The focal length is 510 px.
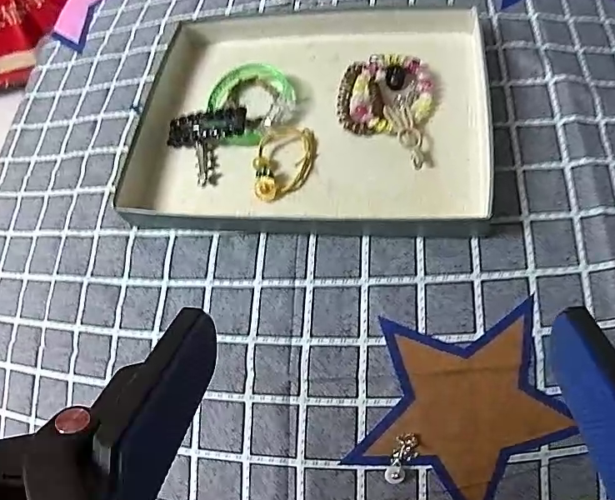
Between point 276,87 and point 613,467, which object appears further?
point 276,87

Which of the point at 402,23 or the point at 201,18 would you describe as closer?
the point at 402,23

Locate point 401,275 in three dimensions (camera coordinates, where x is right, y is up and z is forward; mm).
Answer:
(66, -18, 359)

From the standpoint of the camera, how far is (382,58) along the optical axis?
0.398 meters

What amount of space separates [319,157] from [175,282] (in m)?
0.153

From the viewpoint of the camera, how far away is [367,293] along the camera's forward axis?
1.181ft

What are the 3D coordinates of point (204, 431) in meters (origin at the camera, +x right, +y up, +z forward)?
(-0.076, -0.131, 0.348)

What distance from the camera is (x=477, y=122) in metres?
0.390

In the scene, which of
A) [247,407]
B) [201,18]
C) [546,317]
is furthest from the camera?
[201,18]

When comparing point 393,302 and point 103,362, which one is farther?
point 103,362

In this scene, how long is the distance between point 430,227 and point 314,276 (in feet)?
0.297

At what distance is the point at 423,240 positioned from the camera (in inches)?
14.34

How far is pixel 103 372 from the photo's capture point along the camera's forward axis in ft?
1.246

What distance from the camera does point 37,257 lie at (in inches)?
17.26

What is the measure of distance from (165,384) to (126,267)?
0.337m

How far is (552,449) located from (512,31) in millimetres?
363

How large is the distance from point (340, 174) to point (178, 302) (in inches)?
6.34

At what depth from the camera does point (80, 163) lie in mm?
470

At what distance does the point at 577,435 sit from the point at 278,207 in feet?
0.898

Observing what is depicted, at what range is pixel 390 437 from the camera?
1.046 feet

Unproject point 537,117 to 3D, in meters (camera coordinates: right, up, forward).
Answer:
(0.188, 0.106, 0.380)

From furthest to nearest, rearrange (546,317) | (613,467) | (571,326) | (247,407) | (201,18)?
(201,18) > (247,407) > (546,317) > (571,326) > (613,467)

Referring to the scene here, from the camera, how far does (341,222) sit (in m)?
0.353
